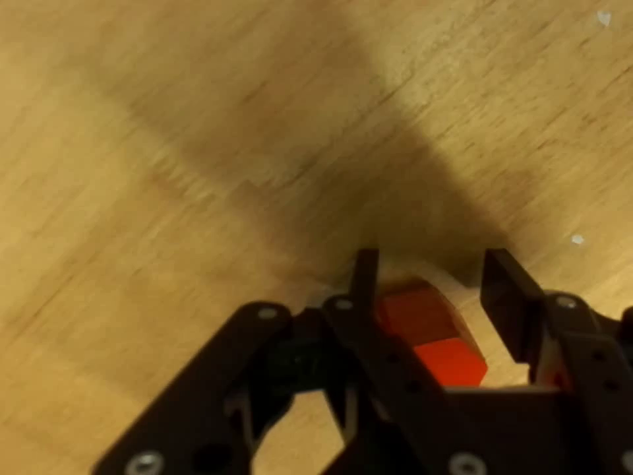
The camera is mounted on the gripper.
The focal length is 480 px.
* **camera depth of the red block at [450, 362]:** 15 cm
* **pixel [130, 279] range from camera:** 16 cm
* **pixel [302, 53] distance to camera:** 13 cm
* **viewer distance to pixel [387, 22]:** 13 cm
